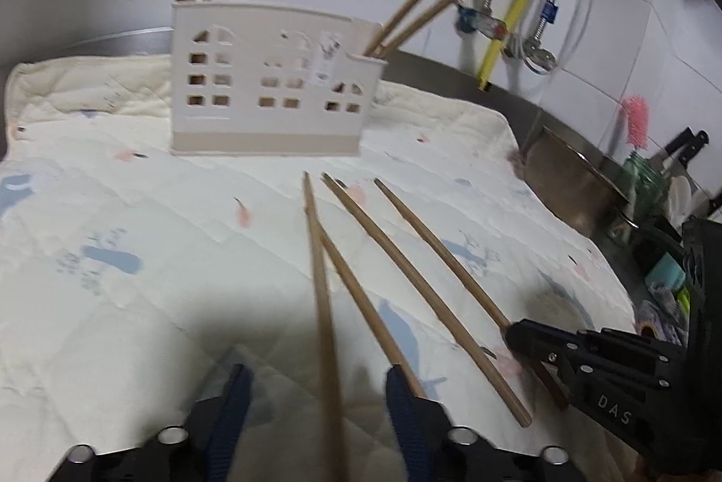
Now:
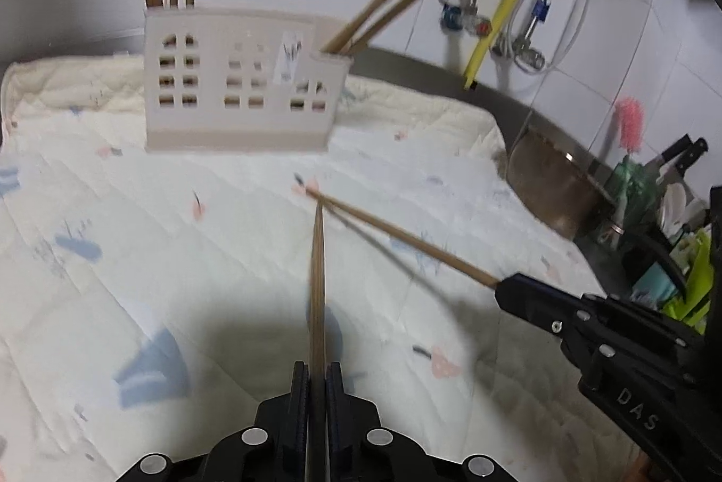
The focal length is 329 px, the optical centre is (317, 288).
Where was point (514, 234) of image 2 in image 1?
[541, 233]
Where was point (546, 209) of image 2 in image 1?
[565, 207]
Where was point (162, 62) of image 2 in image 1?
[192, 60]
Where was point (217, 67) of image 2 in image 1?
[252, 65]
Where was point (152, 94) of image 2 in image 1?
[180, 93]
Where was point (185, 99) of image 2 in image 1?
[216, 100]
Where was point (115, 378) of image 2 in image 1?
[177, 406]
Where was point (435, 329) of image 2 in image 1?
[495, 331]
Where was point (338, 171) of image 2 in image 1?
[375, 174]
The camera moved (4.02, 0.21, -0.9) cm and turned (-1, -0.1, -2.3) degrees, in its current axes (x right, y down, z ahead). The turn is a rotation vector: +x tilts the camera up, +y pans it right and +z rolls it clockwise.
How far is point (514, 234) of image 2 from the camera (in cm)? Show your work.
Match in image 1: (541, 233)
Lens distortion: too large to triangulate
Estimated depth ~ 31.9 cm
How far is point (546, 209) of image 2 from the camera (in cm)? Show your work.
Match in image 1: (565, 207)
Lens distortion: too large to triangulate
Estimated depth ~ 35.3 cm
